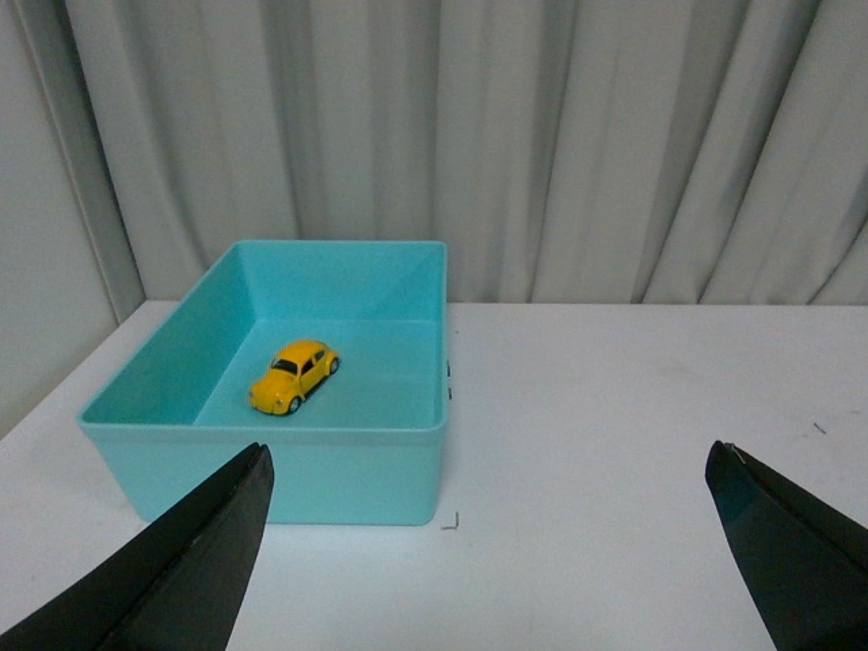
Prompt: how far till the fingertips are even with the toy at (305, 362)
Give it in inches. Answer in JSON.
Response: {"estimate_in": 13.4}

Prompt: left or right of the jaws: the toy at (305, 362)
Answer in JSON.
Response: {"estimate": "left"}

